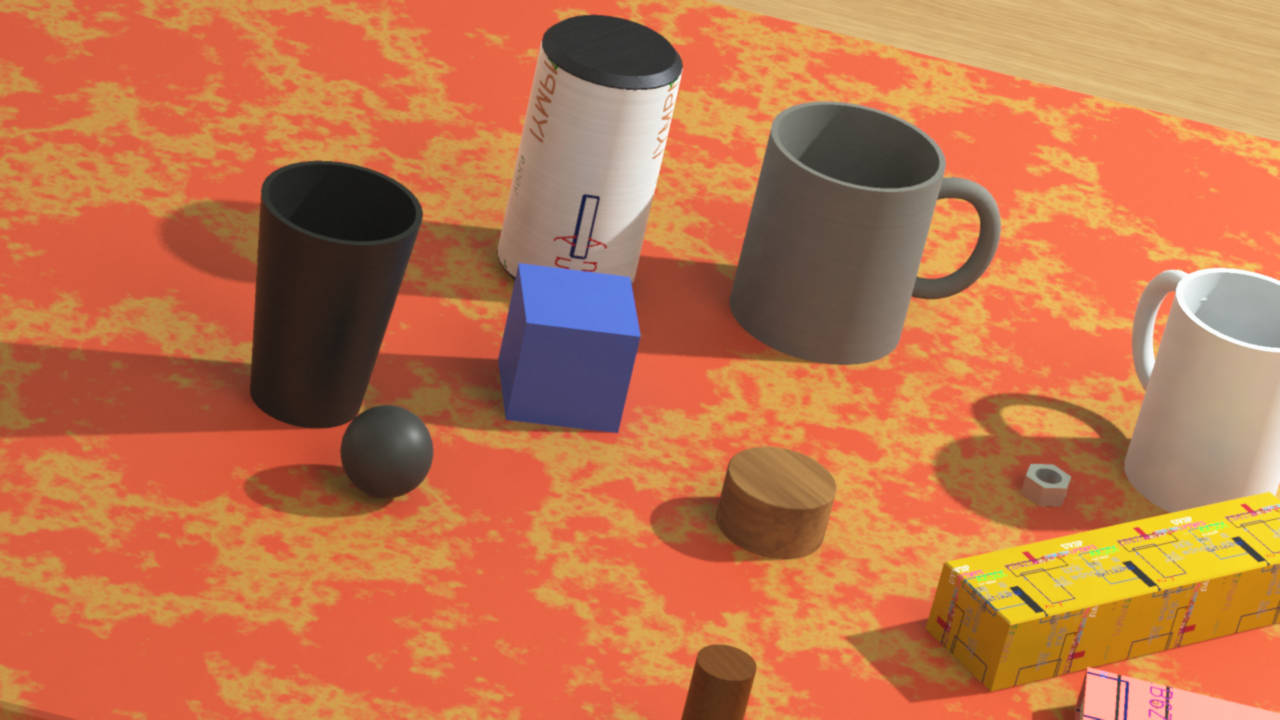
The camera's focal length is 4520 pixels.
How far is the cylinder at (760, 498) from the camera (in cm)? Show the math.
Real size ≈ 4.8 cm
Edge pixels: (722, 489), (829, 516)
Size in pixels = √((829 − 722)² + (516 − 489)²) = 110 px
Depth = focal length × real size / size in pixels = 4520 × 4.8 / 110 = 197.2 cm
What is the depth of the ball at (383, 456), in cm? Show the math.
Real size ≈ 3.9 cm
Edge pixels: (366, 492), (407, 410)
Size in pixels = √((407 − 366)² + (492 − 410)²) = 92 px
Depth = focal length × real size / size in pixels = 4520 × 3.9 / 92 = 191.6 cm
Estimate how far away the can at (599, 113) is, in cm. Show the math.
Real size ≈ 11.8 cm
Edge pixels: (567, 268), (619, 18)
Size in pixels = √((619 − 567)² + (268 − 18)²) = 255 px
Depth = focal length × real size / size in pixels = 4520 × 11.8 / 255 = 209.2 cm
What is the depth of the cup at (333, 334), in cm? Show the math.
Real size ≈ 11.5 cm
Edge pixels: (328, 427), (344, 163)
Size in pixels = √((344 − 328)² + (427 − 163)²) = 264 px
Depth = focal length × real size / size in pixels = 4520 × 11.5 / 264 = 196.9 cm
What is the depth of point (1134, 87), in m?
4.049
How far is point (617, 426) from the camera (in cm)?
202.0
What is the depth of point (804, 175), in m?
2.069
